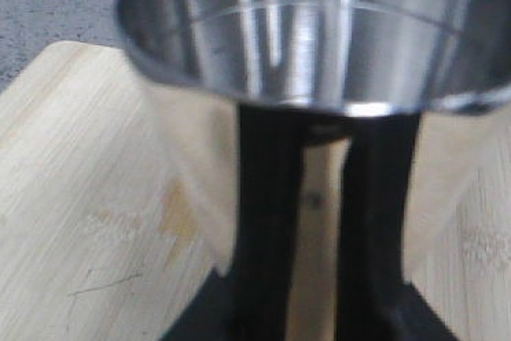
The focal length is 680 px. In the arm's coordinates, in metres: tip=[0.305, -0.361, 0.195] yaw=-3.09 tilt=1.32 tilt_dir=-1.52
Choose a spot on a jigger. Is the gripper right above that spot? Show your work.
Jigger: pixel (327, 131)
Where the gripper would land: (306, 302)
Offset right in the picture ≈ -0.002 m
Offset up in the picture ≈ -0.034 m (measured in the arm's xy plane; from this camera angle, the point appears above the landing spot)
Picture right, in the arm's axes = (cos(yaw), sin(yaw)) = (cos(-3.09), sin(-3.09)) = (-0.999, -0.052)
Picture up, in the arm's axes = (-sin(yaw), cos(yaw)) = (0.052, -0.999)
Move = offset right * picture right + offset up * picture up = -0.002 * (-0.999, -0.052) + (-0.034) * (0.052, -0.999) = (0.000, 0.034) m
Target = tip + move = (0.305, -0.361) + (0.000, 0.034) = (0.305, -0.327) m
Length of the move = sqrt(0.000^2 + 0.034^2) = 0.034 m
Lined up (within 0.02 m)? 0.034 >= 0.02, so no
